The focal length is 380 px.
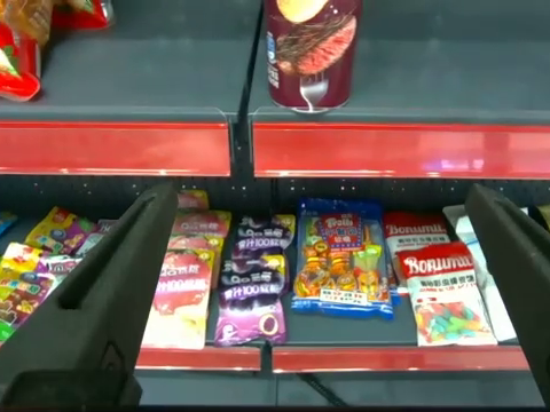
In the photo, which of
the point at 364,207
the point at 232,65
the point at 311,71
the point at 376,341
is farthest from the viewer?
the point at 364,207

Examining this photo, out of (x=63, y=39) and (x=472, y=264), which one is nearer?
(x=63, y=39)

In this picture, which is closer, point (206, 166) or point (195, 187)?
point (206, 166)

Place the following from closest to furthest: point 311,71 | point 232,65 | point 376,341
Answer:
point 311,71
point 232,65
point 376,341

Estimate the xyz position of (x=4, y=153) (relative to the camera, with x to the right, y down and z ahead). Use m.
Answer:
(-0.206, -0.040, 0.293)

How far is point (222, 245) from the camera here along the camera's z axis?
0.691 m

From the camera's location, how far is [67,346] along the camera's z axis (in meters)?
0.070

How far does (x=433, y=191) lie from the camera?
2.412 ft

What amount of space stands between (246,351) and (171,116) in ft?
1.326

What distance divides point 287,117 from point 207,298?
1.323ft

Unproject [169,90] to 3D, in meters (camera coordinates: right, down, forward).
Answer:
(-0.084, -0.092, 0.304)

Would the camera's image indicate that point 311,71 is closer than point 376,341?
Yes

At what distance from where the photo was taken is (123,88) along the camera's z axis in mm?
309

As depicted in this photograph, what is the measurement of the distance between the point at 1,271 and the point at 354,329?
0.630 meters

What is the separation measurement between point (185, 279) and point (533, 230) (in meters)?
0.570

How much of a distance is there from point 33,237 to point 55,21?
0.474 m

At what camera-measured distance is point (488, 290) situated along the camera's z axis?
1.933ft

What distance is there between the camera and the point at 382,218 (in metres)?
0.695

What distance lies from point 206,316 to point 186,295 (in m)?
0.047

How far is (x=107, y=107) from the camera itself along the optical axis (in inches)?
11.26

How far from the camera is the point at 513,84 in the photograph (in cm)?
30.1

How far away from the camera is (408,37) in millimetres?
373

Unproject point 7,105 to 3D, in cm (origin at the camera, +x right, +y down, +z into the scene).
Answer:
(-20.4, -7.7, 29.5)
